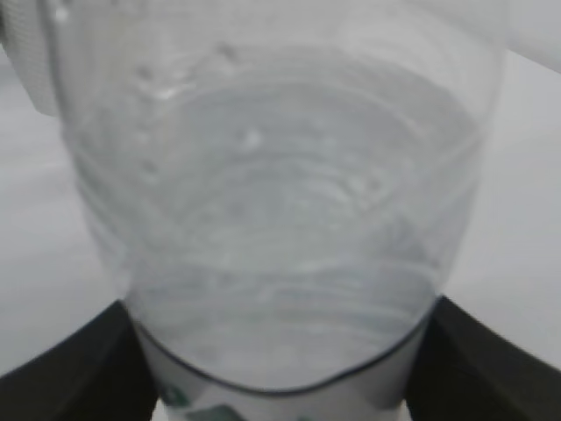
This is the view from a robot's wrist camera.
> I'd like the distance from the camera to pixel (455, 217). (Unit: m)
0.271 m.
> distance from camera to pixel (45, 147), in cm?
34.5 cm.
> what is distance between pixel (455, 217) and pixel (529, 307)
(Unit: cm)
7.2 cm.
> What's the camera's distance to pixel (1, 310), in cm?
22.4 cm.
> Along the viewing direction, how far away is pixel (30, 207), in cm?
28.8 cm.
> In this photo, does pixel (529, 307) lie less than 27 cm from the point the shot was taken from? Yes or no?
Yes.
